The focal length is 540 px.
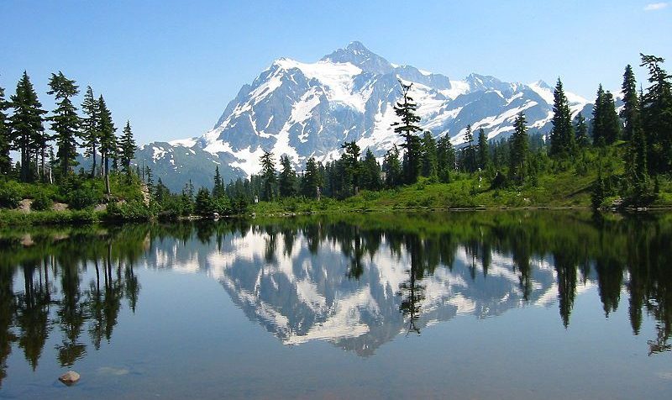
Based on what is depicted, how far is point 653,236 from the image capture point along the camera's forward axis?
4319 cm

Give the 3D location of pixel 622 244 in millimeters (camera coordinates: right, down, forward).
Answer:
(21111, 3246, 39625)

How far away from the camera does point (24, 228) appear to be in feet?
255

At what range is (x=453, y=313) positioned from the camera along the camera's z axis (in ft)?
72.9

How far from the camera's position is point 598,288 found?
25406 millimetres

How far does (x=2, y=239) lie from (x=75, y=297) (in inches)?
1539

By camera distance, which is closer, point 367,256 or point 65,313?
point 65,313

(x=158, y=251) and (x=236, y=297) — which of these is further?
(x=158, y=251)

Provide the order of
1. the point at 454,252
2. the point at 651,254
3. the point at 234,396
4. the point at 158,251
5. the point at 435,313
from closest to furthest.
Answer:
1. the point at 234,396
2. the point at 435,313
3. the point at 651,254
4. the point at 454,252
5. the point at 158,251

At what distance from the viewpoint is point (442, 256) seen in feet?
126

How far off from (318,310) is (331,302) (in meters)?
1.63

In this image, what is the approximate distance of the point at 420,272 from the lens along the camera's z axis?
107ft

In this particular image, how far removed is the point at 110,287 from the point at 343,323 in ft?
51.3

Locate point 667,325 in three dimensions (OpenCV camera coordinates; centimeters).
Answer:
(1148, 435, 1866)

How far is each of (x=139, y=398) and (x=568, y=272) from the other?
77.9 feet

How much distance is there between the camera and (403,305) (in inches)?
954

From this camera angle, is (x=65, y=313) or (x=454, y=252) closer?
(x=65, y=313)

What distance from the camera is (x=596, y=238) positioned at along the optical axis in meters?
44.2

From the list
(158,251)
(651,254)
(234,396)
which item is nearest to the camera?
(234,396)

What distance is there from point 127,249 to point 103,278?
56.6 ft

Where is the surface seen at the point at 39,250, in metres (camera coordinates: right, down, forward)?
(-26.01, 4.45, 47.16)

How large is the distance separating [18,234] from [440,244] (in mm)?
53327

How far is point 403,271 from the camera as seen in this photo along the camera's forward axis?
33.1 meters
